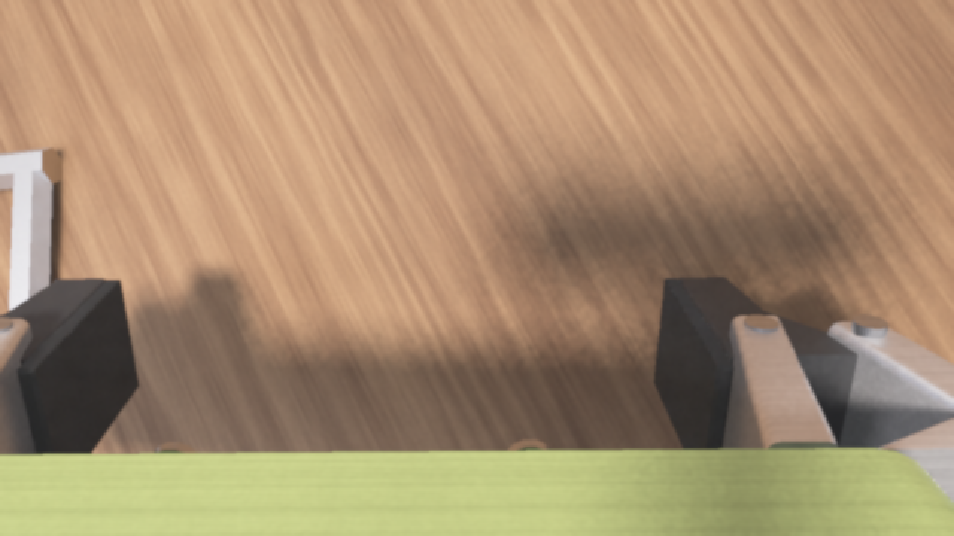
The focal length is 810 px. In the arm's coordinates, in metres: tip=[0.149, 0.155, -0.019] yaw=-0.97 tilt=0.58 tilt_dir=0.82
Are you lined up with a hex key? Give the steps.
Hex key: at (30, 218)
Spot straight below the gripper: (429, 347)
Offset right in the image ≈ -0.085 m
Offset up in the image ≈ 0.029 m
Image right, in the arm's axes = (cos(yaw), sin(yaw)) = (cos(-0.97), sin(-0.97)) = (0.565, -0.825)
Image up, in the arm's axes = (-sin(yaw), cos(yaw)) = (0.825, 0.565)
Move = offset right × image right + offset up × image up = -0.085 × (0.565, -0.825) + 0.029 × (0.825, 0.565) = (-0.024, 0.087) m
Target = tip + move = (0.149, 0.155) + (-0.024, 0.087) = (0.125, 0.242) m
Length of the move = √((-0.024)² + 0.087²) = 0.090 m
Lined up (within 0.02 m)? 0.090 ≥ 0.02, so no
